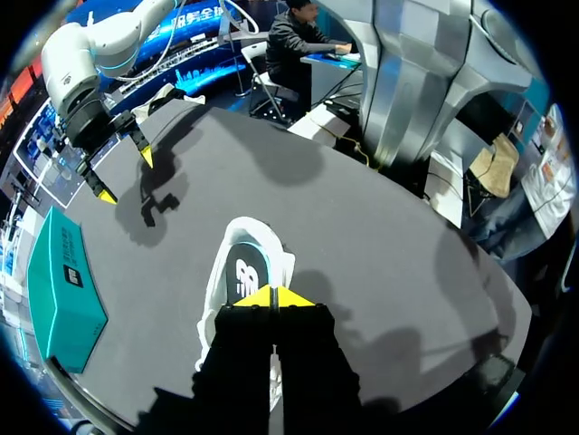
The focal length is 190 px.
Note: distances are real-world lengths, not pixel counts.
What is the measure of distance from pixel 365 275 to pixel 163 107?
93.6cm

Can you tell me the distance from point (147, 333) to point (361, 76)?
1.205 m

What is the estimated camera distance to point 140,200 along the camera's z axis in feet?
1.217

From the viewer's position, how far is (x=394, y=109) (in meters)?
0.442

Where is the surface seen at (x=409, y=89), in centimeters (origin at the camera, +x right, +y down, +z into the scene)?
(35.5, -35.7, 35.8)

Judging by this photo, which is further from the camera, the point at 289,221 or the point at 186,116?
the point at 186,116

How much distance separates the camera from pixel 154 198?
0.369 metres

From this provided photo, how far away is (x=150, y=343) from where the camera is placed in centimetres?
22.2

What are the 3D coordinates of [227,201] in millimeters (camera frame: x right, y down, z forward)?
(-103, -28, 347)

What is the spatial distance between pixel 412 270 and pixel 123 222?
0.614 meters

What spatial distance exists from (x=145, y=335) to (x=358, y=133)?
0.942 metres

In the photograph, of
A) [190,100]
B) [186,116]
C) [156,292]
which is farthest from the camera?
[190,100]

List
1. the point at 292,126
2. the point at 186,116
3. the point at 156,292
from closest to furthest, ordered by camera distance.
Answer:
the point at 156,292
the point at 186,116
the point at 292,126

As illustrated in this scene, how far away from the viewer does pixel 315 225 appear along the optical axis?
1.023 feet

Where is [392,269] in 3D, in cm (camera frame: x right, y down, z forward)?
(17.6, 8.5, 26.4)

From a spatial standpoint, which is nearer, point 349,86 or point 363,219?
point 363,219

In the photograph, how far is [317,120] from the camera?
782 mm

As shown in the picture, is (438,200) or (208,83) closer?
(438,200)

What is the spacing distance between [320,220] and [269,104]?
1.952 m

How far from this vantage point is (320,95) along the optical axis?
0.994m

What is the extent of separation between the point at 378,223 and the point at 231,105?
7.356 feet

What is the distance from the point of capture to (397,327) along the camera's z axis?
218 mm

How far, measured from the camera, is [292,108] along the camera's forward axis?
163.4 cm
